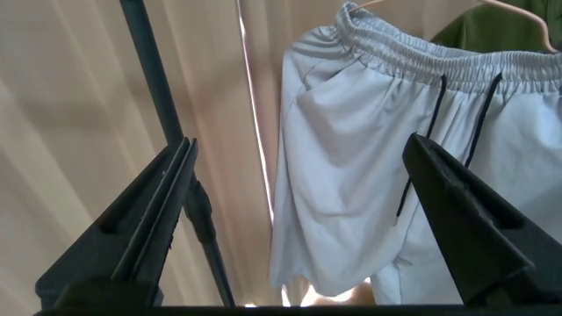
The distance between the camera and the surface at column 286, row 111 comes out to 467 millimeters.
Looking at the surface at column 390, row 105 and the surface at column 323, row 197, the one further back is the surface at column 323, row 197.
The distance between the camera and the surface at column 403, row 39 comes out to 339 millimeters.
The vector from the surface at column 286, row 111 to the surface at column 551, row 95 has a length of 340 millimeters.
The distance between the lens and the surface at column 551, row 95 is 336 millimeters.
In the real scene, the surface at column 323, row 197 and the surface at column 390, row 105 are separated by 229 millimeters, point to point.
From the surface at column 49, row 40 to the surface at column 403, row 39 it is 560 millimeters.
Out of the surface at column 246, row 221 and the surface at column 49, row 40, closest to the camera is the surface at column 49, row 40.
